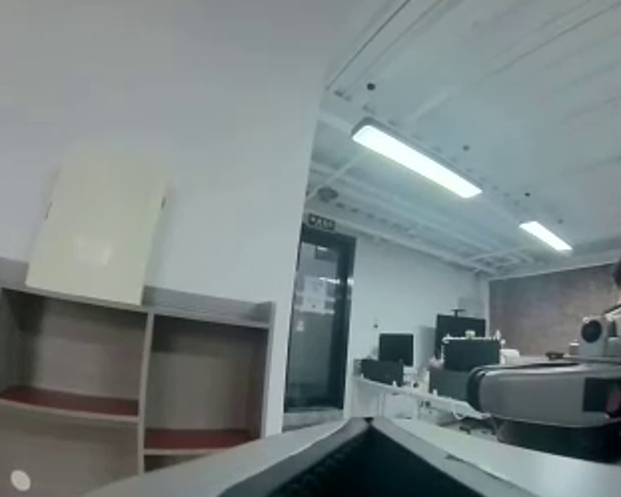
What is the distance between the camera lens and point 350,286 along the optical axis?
417.2 centimetres

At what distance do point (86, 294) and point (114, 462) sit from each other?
1.312 feet

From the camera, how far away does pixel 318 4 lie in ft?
3.958

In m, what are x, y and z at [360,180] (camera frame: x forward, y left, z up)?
(3.119, -0.514, 0.723)

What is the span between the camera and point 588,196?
265.7 cm

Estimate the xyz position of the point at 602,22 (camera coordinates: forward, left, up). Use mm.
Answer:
(985, -1554, 1328)

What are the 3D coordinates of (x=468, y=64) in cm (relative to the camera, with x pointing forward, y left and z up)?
(161.5, -97.0, 121.3)

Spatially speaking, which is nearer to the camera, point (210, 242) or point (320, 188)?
point (210, 242)

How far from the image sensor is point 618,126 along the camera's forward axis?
1616 mm

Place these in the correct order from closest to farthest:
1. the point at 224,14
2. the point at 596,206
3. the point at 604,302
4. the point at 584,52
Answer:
the point at 224,14 → the point at 584,52 → the point at 596,206 → the point at 604,302

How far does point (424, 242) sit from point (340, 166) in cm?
243.7

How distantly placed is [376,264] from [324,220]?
1393mm

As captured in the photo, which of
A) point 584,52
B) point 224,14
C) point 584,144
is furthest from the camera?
point 584,144

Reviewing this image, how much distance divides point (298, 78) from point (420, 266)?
4322 mm

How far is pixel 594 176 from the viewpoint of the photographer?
230.4 cm

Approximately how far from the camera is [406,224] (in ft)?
14.068

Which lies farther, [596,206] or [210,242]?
[596,206]

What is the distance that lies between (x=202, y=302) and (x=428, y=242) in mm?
4438

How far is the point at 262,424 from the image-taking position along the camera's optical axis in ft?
2.067

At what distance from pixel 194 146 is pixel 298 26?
0.739 m

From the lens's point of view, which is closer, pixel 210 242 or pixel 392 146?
pixel 210 242

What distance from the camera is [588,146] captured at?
1.944m

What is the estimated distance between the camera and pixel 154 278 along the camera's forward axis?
0.721 m
